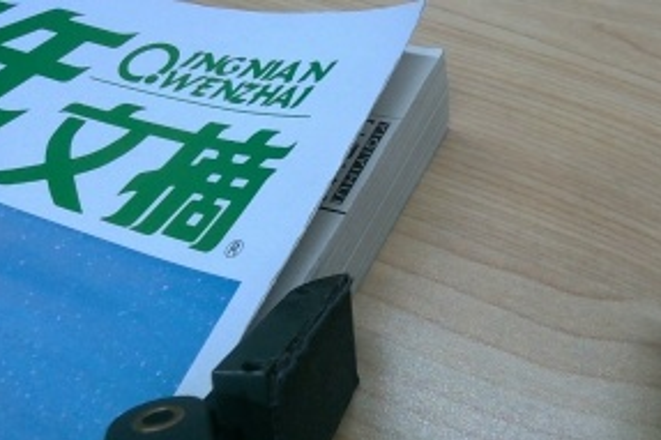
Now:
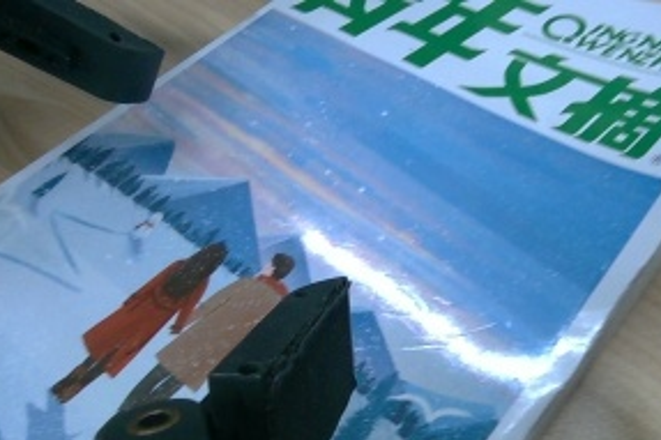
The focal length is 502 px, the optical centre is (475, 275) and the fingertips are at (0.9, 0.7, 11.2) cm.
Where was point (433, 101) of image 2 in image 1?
out of view
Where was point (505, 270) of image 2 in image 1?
out of view
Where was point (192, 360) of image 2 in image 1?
out of view
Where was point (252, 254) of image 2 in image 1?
out of view
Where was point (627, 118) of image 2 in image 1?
[208, 187]
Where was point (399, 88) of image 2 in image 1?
out of view
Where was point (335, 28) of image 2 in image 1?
out of view
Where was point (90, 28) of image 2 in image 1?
out of view
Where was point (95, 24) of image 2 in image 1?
out of view
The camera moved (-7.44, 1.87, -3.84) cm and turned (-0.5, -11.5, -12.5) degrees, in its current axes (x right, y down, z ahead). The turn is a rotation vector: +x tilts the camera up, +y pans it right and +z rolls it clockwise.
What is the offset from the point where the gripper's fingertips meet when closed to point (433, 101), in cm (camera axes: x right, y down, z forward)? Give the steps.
In image 1: out of view, so can't triangulate
Depth: about 16.5 cm
Right of the camera = (x - centre x) * depth / focal length = (433 - 475) * 16.5 / 502 = -1.4 cm
Down from the camera = (y - centre y) * depth / focal length = (101 - 275) * 16.5 / 502 = -5.7 cm
From the fingertips = (right, down, depth) - fingertips = (-1.4, -5.7, 16.5) - (0.9, 0.7, 11.2) = (-2.3, -6.4, 5.3) cm
Between the fingers? no
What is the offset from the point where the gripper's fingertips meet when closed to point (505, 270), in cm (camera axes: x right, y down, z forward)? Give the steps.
In image 1: out of view, so can't triangulate
Depth: about 13.0 cm
Right of the camera = (x - centre x) * depth / focal length = (505 - 475) * 13.0 / 502 = 0.8 cm
Down from the camera = (y - centre y) * depth / focal length = (270 - 275) * 13.0 / 502 = -0.1 cm
From the fingertips = (right, down, depth) - fingertips = (0.8, -0.1, 13.0) - (0.9, 0.7, 11.2) = (-0.1, -0.8, 1.8) cm
Between the fingers? no
